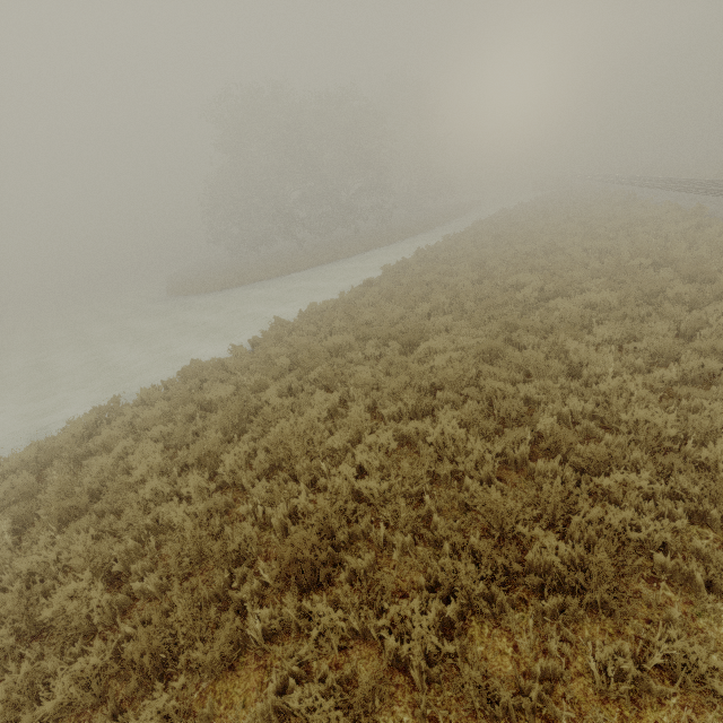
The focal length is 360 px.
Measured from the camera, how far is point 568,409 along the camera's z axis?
6.09m

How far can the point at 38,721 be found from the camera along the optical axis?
11.6ft

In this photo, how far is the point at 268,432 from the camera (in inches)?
293

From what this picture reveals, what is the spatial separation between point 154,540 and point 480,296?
1113 cm

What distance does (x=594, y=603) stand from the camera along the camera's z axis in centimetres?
354

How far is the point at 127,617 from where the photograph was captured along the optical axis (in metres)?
4.57

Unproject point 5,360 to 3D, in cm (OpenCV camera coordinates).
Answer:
(-2278, -4, 2311)

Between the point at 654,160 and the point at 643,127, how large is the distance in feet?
87.4

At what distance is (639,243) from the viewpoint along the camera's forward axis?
13578 mm

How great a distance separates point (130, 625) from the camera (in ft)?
13.6

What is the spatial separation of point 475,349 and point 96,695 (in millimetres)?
7956

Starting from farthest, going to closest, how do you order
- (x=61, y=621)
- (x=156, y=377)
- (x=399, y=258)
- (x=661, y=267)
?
(x=399, y=258) → (x=156, y=377) → (x=661, y=267) → (x=61, y=621)

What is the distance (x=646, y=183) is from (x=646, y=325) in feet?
91.0

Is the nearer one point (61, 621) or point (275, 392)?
point (61, 621)

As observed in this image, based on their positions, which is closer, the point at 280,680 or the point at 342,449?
the point at 280,680

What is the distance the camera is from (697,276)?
381 inches

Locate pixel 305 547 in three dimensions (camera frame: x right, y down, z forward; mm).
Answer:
(-688, 2285, 4445)

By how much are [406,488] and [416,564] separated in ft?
3.32

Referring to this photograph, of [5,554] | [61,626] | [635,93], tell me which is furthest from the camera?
[635,93]

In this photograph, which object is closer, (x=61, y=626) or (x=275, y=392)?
(x=61, y=626)

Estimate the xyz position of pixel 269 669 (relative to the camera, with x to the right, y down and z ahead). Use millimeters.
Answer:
(-941, 3147, 3695)

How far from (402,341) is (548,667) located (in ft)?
24.4
